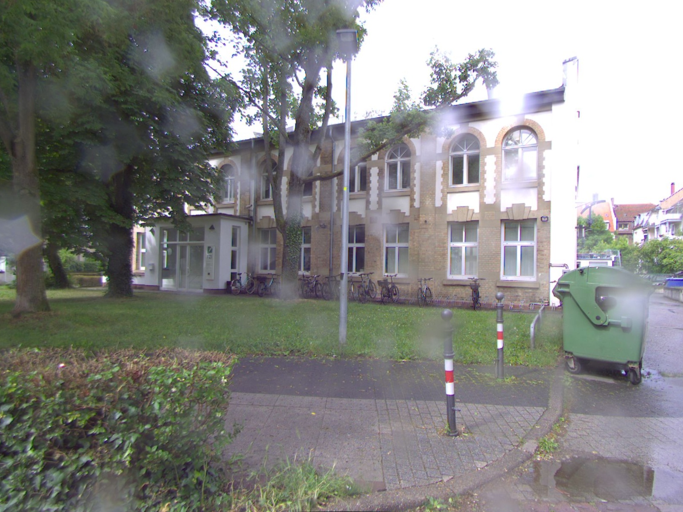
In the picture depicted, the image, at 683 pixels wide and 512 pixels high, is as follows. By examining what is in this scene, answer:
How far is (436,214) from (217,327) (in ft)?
39.3

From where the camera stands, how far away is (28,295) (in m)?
8.49

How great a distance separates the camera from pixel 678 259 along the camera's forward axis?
6330 cm

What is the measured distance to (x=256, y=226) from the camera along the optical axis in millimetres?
22100

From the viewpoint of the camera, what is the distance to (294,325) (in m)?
8.12

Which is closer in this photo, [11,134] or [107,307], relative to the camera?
[11,134]

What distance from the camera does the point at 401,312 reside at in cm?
1059

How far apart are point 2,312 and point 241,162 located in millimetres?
15455

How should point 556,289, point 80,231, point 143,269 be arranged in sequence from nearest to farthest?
point 556,289
point 80,231
point 143,269

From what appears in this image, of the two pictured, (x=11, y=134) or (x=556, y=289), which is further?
(x=11, y=134)

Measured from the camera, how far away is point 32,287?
8551 millimetres

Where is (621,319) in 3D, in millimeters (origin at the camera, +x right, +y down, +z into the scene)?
(3550, 776, 5271)

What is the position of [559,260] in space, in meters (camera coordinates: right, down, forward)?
(7.87, 0.17, 15.04)

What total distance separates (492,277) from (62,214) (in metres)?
14.8

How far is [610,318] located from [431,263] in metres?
12.0

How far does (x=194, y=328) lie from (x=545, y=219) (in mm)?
13121

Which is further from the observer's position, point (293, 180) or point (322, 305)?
point (293, 180)

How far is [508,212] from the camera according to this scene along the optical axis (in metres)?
16.0

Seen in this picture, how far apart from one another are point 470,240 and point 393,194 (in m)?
3.80

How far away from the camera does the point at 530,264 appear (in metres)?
15.9

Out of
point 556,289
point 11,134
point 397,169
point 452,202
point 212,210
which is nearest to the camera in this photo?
point 556,289

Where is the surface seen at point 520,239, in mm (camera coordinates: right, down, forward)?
(6882, -605, 16069)

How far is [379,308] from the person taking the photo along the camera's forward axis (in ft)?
37.9
